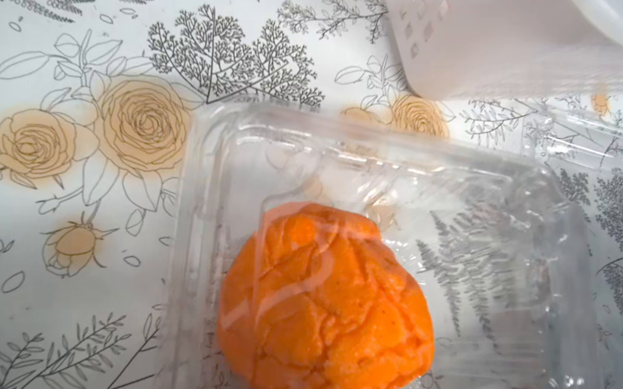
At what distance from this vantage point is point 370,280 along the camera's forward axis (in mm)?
134

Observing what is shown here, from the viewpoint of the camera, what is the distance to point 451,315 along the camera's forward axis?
207 millimetres

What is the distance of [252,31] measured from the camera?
0.204 m

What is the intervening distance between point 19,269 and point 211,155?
0.084 meters

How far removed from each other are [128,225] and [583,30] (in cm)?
16.5

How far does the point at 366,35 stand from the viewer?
23.7cm

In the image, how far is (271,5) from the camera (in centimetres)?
21.4

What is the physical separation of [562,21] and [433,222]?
0.332 ft

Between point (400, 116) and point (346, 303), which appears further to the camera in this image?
point (400, 116)

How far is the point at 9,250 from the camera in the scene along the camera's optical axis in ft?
0.424

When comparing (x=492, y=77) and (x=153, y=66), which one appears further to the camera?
(x=492, y=77)

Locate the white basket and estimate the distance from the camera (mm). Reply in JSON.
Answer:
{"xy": [528, 12], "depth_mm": 153}

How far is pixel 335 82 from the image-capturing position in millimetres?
218

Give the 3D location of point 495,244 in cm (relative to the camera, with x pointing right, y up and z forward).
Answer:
(10.1, -2.7, 23.6)

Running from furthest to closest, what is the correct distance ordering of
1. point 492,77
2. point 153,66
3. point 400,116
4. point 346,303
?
point 400,116 > point 492,77 > point 153,66 > point 346,303

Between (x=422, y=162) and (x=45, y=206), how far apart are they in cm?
18.1

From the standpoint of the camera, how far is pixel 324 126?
207 mm

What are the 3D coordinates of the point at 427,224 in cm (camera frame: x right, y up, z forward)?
(6.0, -1.6, 21.8)
